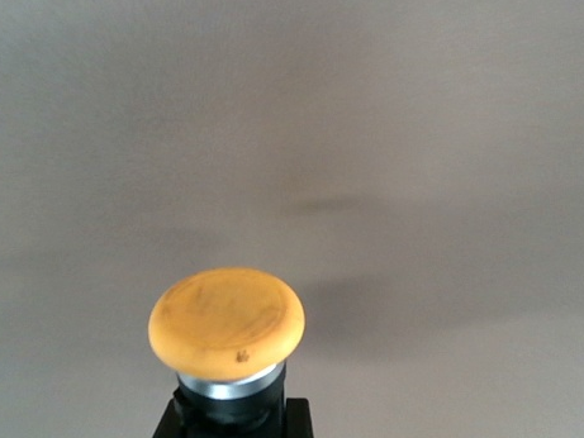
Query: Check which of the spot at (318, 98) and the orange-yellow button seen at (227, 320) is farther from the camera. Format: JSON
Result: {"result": "spot at (318, 98)"}
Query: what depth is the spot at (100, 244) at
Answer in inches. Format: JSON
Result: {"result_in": 7.3}
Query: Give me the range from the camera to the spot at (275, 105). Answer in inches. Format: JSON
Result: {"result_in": 6.1}
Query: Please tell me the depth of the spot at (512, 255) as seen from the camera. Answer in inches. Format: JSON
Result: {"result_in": 7.0}
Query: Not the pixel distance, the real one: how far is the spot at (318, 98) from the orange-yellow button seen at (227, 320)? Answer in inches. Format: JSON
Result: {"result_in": 2.9}
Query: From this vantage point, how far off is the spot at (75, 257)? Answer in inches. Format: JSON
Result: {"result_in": 7.4}
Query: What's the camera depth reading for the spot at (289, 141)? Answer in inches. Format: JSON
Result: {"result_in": 6.3}
